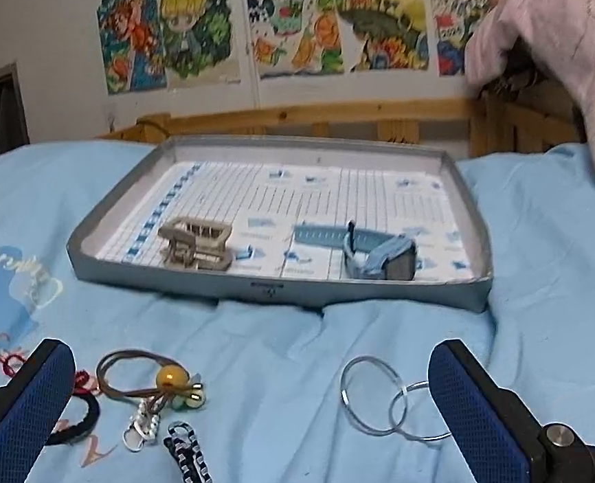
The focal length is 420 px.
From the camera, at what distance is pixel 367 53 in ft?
3.70

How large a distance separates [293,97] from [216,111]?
0.831ft

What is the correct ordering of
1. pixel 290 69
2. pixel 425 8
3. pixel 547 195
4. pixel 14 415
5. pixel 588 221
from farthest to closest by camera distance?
pixel 290 69
pixel 425 8
pixel 547 195
pixel 588 221
pixel 14 415

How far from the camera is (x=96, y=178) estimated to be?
450mm

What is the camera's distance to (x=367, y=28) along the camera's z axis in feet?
3.60

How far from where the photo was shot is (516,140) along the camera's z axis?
100.5cm

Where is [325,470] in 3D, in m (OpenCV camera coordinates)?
(0.015, 0.103, 0.172)

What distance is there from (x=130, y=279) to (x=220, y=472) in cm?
18.8

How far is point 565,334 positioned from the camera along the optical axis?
208 millimetres

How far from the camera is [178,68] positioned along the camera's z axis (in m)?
1.24

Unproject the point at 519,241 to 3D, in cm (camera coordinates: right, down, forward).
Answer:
(19.0, 0.2, 32.6)

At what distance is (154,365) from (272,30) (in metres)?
1.14

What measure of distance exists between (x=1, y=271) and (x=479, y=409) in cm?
39.7

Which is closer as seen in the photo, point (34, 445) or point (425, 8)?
point (34, 445)

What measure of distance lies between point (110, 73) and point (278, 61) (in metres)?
0.61

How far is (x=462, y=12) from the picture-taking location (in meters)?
1.02

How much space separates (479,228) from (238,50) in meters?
1.08

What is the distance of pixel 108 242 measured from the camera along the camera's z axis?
384 mm

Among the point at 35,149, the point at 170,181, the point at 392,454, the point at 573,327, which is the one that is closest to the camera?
the point at 392,454

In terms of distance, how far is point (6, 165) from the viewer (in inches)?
19.84

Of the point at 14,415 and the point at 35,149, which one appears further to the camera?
the point at 35,149

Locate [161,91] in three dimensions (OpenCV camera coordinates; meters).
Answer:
(-0.442, -0.496, 1.285)

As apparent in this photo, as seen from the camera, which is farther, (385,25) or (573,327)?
(385,25)
